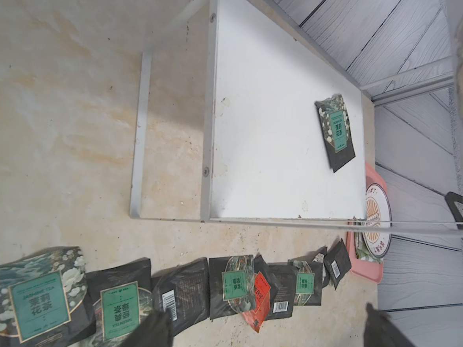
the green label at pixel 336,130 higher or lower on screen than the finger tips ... higher
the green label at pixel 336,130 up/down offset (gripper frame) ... down by 28 millimeters
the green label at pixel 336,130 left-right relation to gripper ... right
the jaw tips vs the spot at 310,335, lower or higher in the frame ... higher
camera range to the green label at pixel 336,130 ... 349 millimeters
